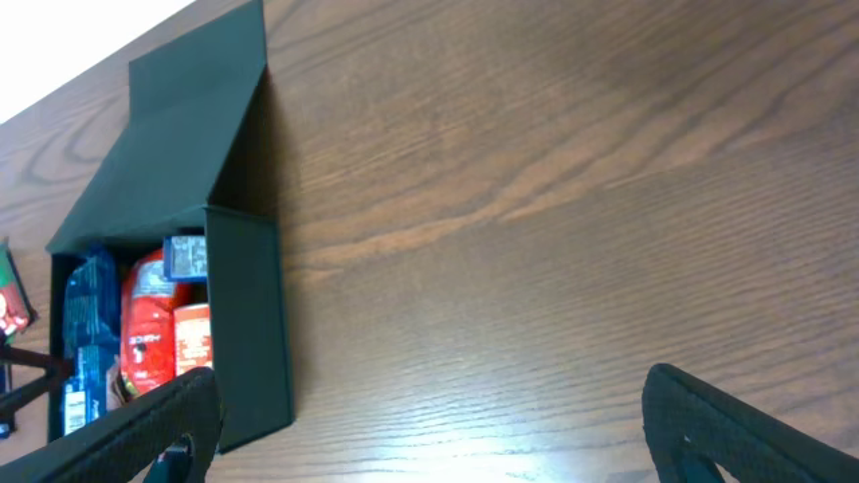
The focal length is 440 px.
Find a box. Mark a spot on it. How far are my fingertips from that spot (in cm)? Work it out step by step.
Where the fingertips would meet: pixel (424, 399), depth ≈ 9.5 cm
Box: pixel (148, 201), depth ≈ 37.0 cm
Forward = object depth - fingertip depth = 37.0 - 9.5 = 27.5 cm
Right of the fingertips ≈ -23.7 cm
Down from the fingertips ≈ -6.7 cm
Straight-line distance = sqrt(forward^2 + right^2 + down^2) = sqrt(27.5^2 + (-23.7)^2 + (-6.7)^2) = 36.9 cm
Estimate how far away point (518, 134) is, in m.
0.33
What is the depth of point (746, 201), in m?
0.27
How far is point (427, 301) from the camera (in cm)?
33.9
